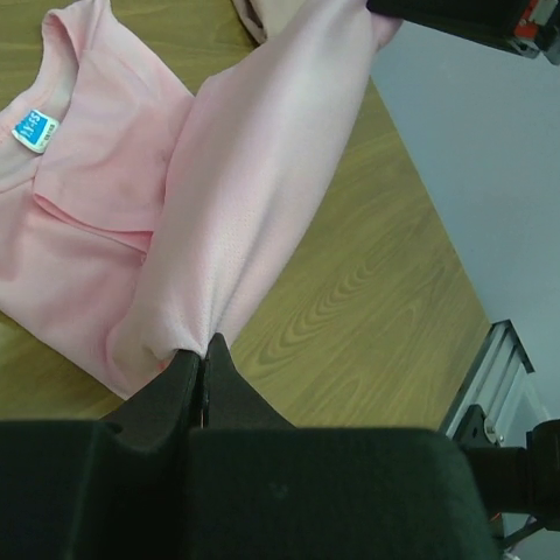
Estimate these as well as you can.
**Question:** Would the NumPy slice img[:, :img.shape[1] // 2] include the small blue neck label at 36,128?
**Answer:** yes

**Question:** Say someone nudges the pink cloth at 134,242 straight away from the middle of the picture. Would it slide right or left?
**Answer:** left

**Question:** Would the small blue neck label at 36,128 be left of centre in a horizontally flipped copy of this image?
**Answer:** no

